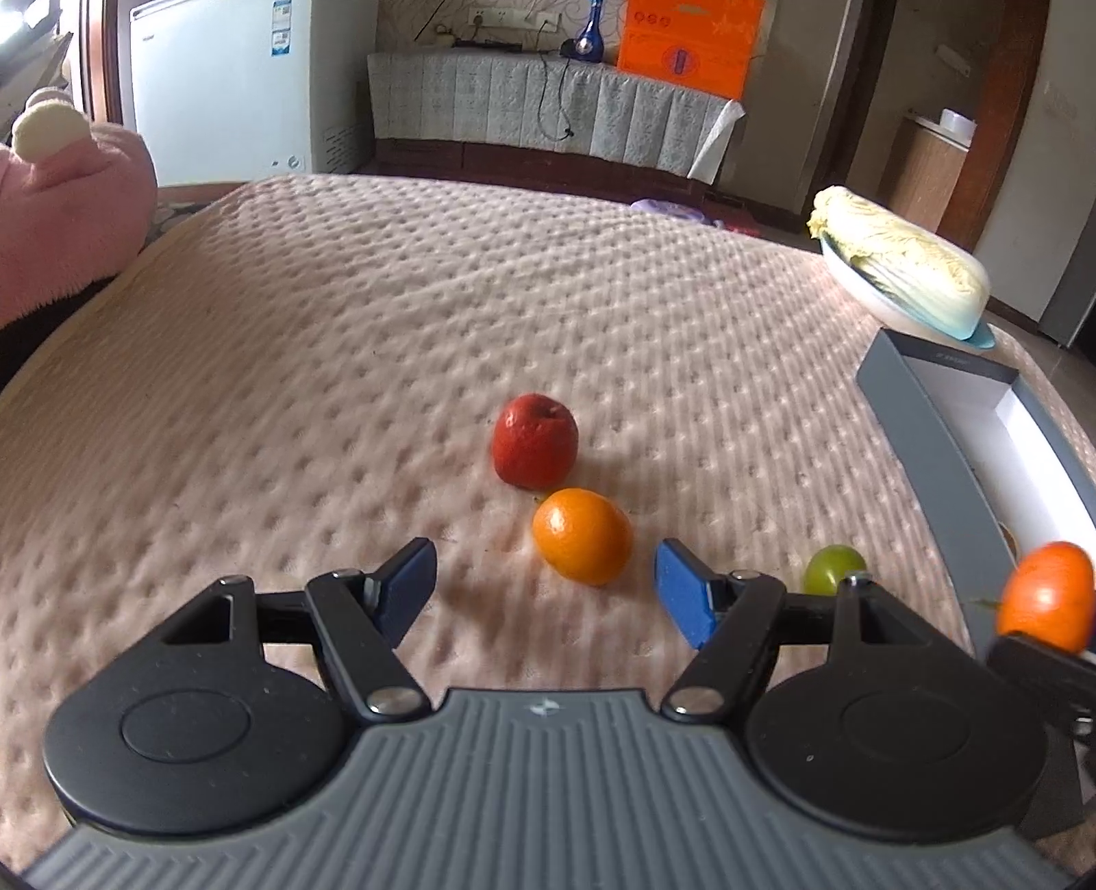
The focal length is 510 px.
The location of the red fruit at <534, 443>: how do I move the greenish fruit at <835, 561> there, using the camera's left/right, up/down and forward/back? Give it in centimetres.
=> left 11.1, up 4.4, forward 2.0
Would a person carrying the cabbage over to the red fruit at <534, 443> have to move it toward the right or the left side of the photo?
=> left
With the cabbage as the fixed target, is the greenish fruit at <835, 561> moved down or up in the image?
=> up
Is the red fruit at <534, 443> narrow enough to fit between fingers that open to 1.8 centimeters? Reply YES or NO.
=> NO
Against the greenish fruit at <835, 561>, is the cabbage farther from or nearer to the camera? Reply farther or closer.
=> farther
